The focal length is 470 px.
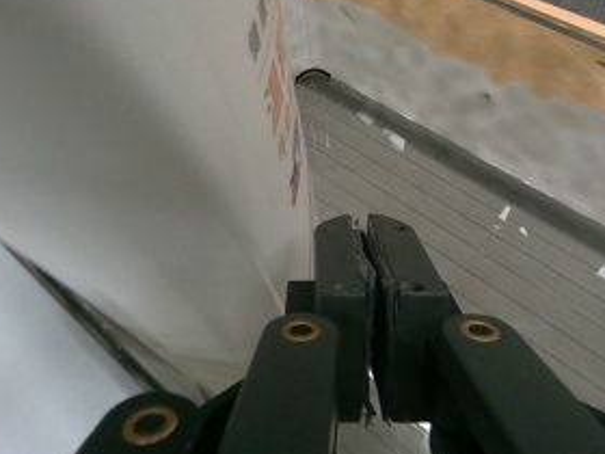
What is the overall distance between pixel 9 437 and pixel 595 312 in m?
0.220

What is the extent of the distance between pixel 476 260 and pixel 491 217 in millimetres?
21

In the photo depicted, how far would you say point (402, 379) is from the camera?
7.7cm

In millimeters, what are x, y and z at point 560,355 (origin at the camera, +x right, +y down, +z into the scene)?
(92, 46, 164)

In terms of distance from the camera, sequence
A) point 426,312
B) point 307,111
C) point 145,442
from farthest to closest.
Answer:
1. point 307,111
2. point 426,312
3. point 145,442

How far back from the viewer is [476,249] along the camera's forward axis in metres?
0.187

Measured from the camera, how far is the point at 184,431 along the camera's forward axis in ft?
0.184

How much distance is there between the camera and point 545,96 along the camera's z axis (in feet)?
0.531

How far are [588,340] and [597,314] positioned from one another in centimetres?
1.1

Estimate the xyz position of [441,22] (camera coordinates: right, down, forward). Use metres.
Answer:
(0.052, -0.076, 0.172)

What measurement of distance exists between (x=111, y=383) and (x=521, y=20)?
193 mm

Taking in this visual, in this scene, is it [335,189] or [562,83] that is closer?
[562,83]

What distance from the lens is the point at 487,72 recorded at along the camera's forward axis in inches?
6.80

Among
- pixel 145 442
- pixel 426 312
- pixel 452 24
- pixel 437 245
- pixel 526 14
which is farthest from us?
pixel 437 245

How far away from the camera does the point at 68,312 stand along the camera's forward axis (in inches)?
7.71

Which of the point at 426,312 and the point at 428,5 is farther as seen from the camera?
the point at 428,5

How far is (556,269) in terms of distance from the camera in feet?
0.588

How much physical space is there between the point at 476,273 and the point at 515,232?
2.5 cm

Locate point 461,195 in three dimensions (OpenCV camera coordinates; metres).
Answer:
(0.068, -0.013, 0.200)

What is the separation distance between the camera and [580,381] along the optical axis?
159 mm

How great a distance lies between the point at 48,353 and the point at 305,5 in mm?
188

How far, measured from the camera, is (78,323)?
0.193 m

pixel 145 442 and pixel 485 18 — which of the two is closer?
pixel 145 442
